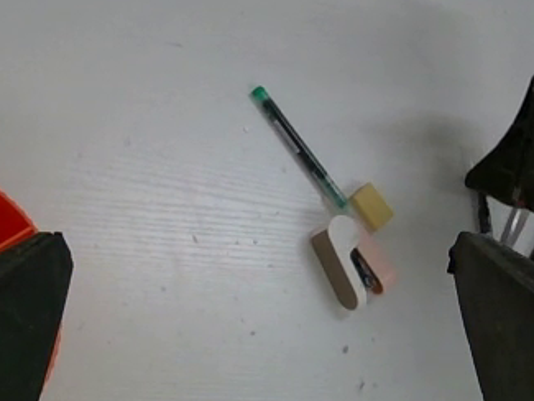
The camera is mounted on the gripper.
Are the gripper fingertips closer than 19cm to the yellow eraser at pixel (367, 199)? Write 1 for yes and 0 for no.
0
